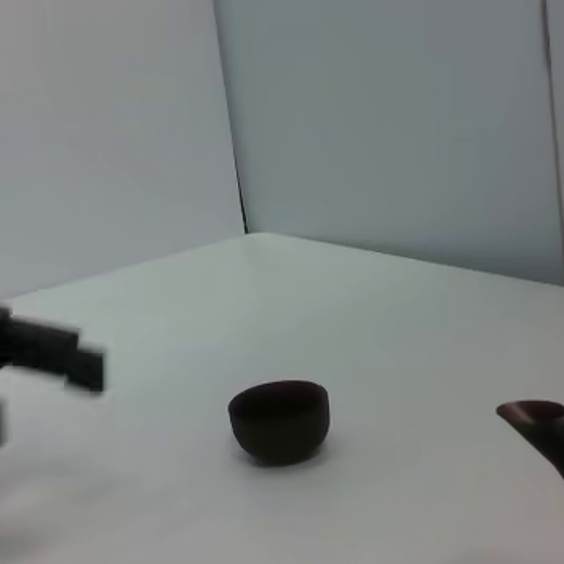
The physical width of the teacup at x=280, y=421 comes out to 49 millimetres.
